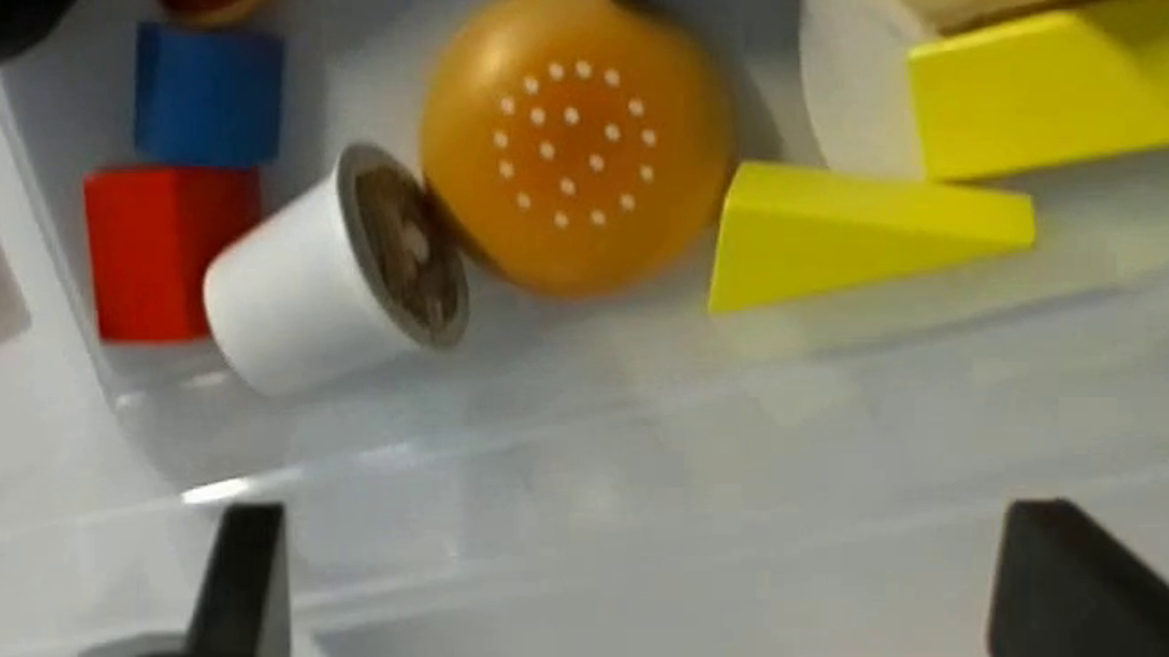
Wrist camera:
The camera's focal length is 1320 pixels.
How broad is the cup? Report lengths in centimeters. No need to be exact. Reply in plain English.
4 cm or so.
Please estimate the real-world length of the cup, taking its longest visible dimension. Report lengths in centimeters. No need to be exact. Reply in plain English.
It comes to about 6 cm.
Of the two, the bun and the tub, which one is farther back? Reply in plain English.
The tub, I'd say.
